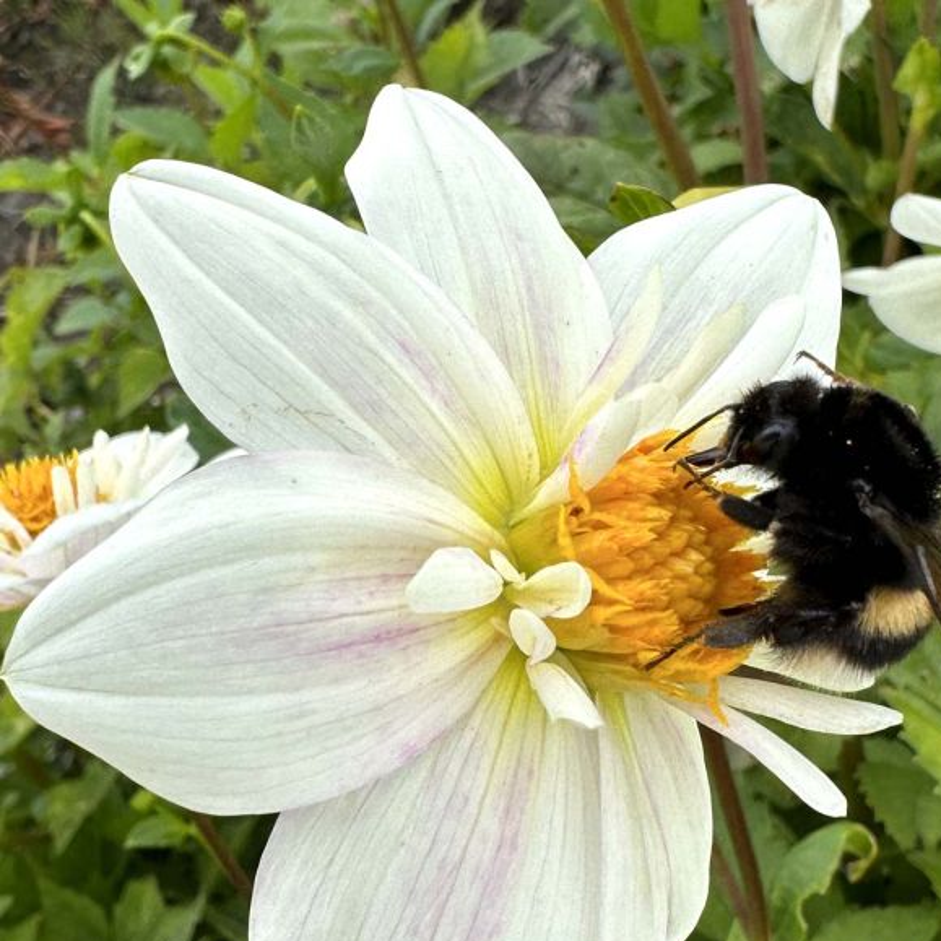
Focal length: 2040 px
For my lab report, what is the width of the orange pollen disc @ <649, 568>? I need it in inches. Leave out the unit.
0.6
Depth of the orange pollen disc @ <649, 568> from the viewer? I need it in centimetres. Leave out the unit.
13.6
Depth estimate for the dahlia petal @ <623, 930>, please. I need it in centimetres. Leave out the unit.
13.7
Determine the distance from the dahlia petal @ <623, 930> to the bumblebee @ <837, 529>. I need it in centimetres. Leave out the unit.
3.1
